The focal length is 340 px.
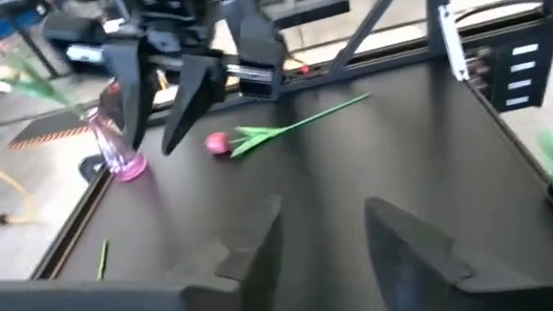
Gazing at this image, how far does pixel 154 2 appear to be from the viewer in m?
0.248

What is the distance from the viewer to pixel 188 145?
2.377 feet

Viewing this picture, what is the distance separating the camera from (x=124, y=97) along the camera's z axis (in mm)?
264

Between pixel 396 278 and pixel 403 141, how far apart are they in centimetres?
50.5

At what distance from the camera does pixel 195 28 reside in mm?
276

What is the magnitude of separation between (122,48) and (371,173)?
37.9cm

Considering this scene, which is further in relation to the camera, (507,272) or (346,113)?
(346,113)

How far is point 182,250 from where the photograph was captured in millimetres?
514

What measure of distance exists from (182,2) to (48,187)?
2.703 meters

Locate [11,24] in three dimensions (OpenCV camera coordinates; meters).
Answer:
(-2.771, -1.367, 3.643)

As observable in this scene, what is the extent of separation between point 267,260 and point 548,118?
208.5 cm

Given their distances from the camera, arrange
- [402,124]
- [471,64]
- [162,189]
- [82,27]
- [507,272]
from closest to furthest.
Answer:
[507,272]
[82,27]
[402,124]
[162,189]
[471,64]

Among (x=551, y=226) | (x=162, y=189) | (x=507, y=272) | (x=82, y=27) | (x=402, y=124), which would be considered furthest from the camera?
(x=162, y=189)

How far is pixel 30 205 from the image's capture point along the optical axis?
2.350m

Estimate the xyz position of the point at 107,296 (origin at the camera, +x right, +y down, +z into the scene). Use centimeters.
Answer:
(-1.8, 1.5, 3.7)

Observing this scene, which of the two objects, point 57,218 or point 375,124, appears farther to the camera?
point 57,218

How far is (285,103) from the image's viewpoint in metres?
0.736

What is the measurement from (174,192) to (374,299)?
39.4 centimetres

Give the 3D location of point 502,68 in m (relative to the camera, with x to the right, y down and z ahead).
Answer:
(0.485, -0.186, 0.698)

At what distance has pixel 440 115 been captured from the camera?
1.855 feet

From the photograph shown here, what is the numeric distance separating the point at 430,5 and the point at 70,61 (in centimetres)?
62.9

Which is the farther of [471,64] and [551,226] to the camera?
[471,64]

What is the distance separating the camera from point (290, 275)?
0.426m
